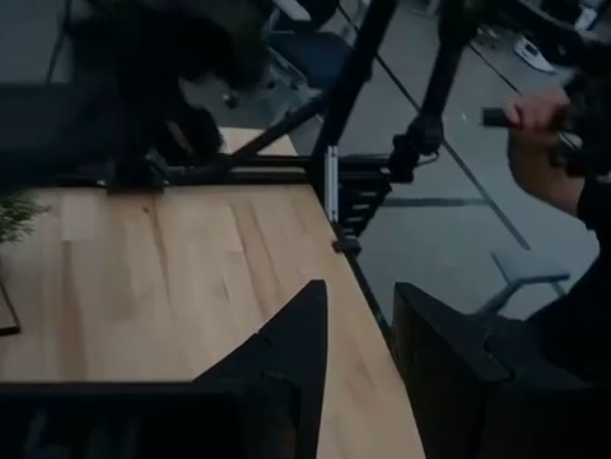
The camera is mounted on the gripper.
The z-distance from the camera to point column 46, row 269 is 61.6 centimetres.
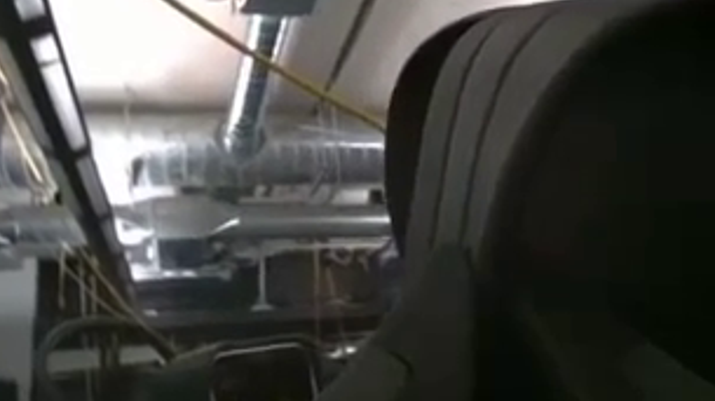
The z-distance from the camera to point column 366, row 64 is 405.8 centimetres.
